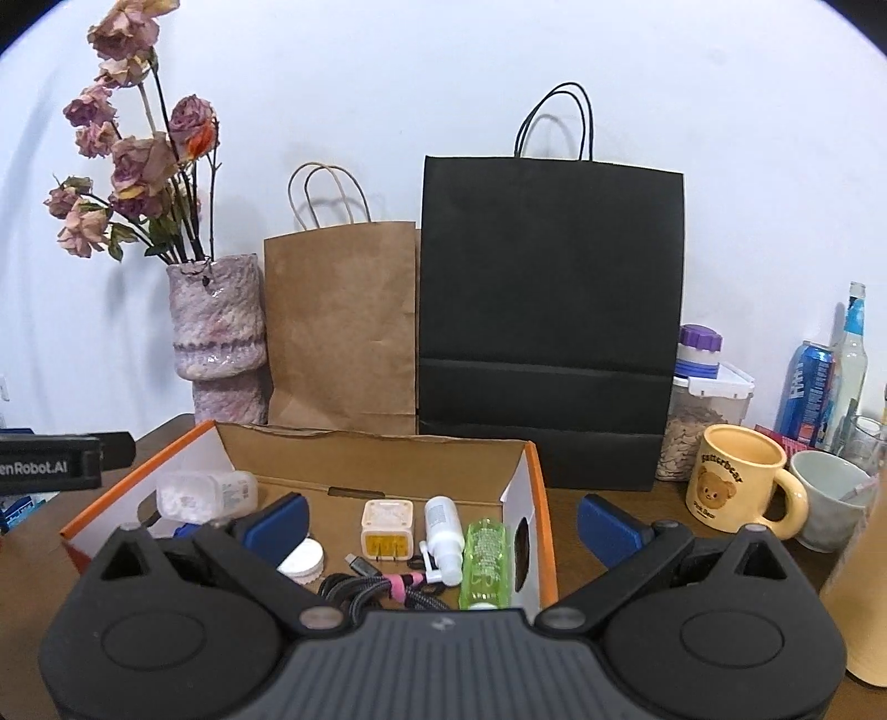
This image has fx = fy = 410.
Q: Which is more close to camera, the green bottle seen at <485, 566> or the cardboard box seen at <494, 478>?
A: the green bottle
Q: How wide should I open the fingers to get around the white bottle seen at <444, 538>?
A: roughly 1 in
Q: I'd like to know the distance between the cardboard box seen at <494, 478> and the bear mug seen at <737, 471>.
A: roughly 9 in
Q: What's the camera's distance to the bear mug seen at <737, 471>?
A: roughly 12 in
